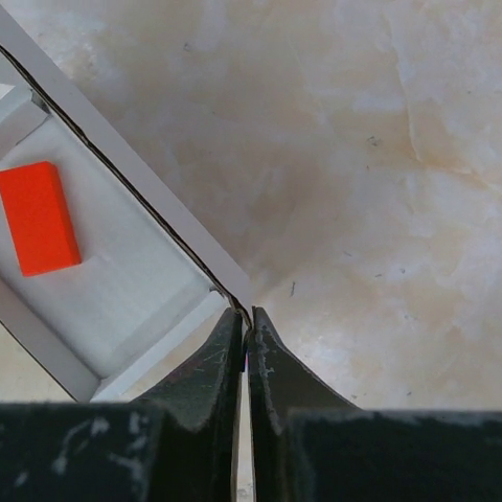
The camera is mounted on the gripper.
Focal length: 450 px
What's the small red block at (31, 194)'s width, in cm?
2.8 cm
